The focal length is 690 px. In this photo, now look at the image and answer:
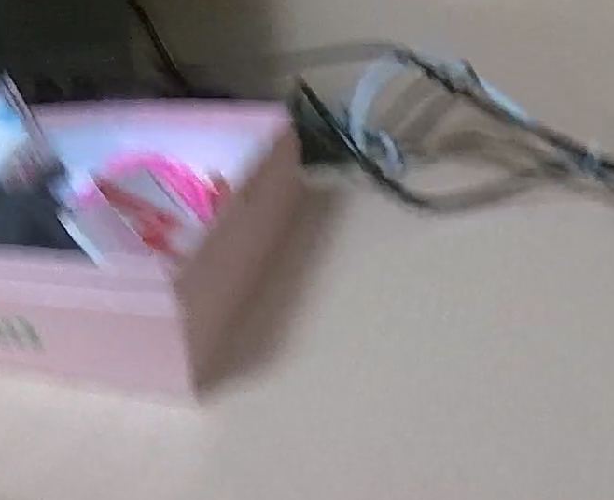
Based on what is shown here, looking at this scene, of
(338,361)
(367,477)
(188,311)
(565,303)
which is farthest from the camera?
(565,303)

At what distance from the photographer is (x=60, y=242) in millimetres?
312

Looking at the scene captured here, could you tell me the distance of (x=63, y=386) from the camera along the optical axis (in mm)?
313

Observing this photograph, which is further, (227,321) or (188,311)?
(227,321)

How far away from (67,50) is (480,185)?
0.309 m

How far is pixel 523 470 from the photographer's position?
261 millimetres

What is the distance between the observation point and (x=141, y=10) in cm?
58.1

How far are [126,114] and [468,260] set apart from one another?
24.2 centimetres

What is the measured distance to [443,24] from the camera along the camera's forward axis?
1.607 ft

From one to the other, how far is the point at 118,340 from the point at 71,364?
0.034m

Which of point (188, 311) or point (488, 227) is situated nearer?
point (188, 311)

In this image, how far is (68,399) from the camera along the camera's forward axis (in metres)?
0.306

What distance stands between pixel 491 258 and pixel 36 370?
0.260m

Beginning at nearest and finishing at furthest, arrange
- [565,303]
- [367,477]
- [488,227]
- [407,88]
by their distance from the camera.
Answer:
[367,477], [565,303], [488,227], [407,88]

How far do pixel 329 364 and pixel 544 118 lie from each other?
27.9cm

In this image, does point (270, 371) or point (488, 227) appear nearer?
point (270, 371)

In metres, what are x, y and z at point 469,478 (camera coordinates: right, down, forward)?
(0.065, 0.088, 0.259)

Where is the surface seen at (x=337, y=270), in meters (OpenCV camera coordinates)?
(0.017, 0.011, 0.394)

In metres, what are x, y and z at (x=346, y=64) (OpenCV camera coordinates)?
(0.031, -0.145, 0.531)

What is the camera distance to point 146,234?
0.330 meters

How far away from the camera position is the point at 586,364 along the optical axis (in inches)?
12.52

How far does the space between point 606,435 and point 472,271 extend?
137 millimetres

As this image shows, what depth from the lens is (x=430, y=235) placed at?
0.428m
